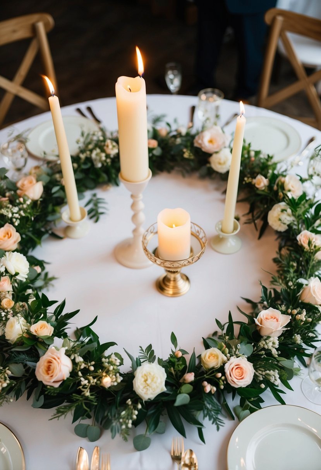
Does the small pillar candle @ (174,234) appear deeper in the image than the white candle holder @ (134,243)?
a) No b) Yes
a)
How far is the white dinner plate @ (48,139) from me, looking through this camera?
a) 54.9 cm b) 112.1 cm
b)
depth from camera for the surface at (240,276)
a) 42.5 cm b) 91.4 cm c) 423.2 cm d) 196.7 cm
b)
What is the distance between the camera and the gold candle stand @ (174,268)?
a) 153.2 cm b) 82.7 cm
b)
What's the camera's distance to the surface at (79,367)?
a) 129.0 cm b) 76.9 cm
b)
dist the small pillar candle @ (174,234) to the gold candle stand @ (174,268)?
a) 4.6 cm b) 9.2 cm
a)
What's the distance between the white candle holder @ (134,243) and the white dinner plate @ (48,139)?
a) 29.9 cm b) 21.0 cm
a)
Any idea how far the surface at (240,276) is from the surface at (296,382)?
a) 17.2 cm b) 7.8 cm c) 37.8 cm
a)
